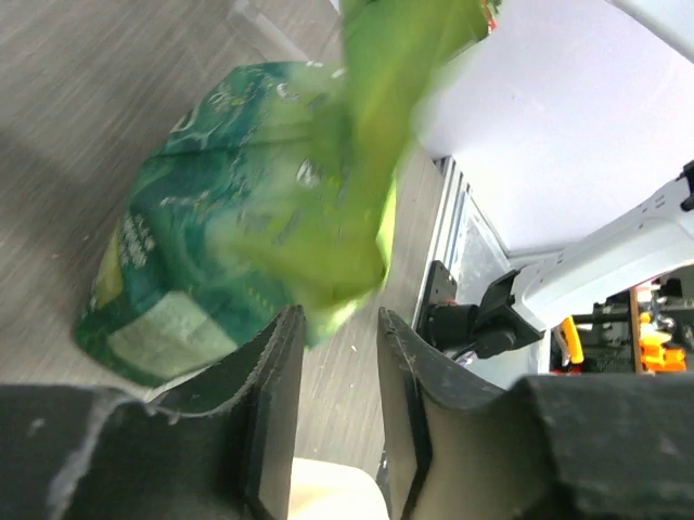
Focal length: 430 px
Relative to the gripper, how far over to the left or right is the green litter bag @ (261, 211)?
(1) left by 4 centimeters
(2) right by 4 centimeters
Answer:
(1) left by 4 centimeters
Robot self-check: advance 20 centimeters in gripper direction; still short of the green litter bag?
(1) No
(2) Yes
Answer:
(1) No
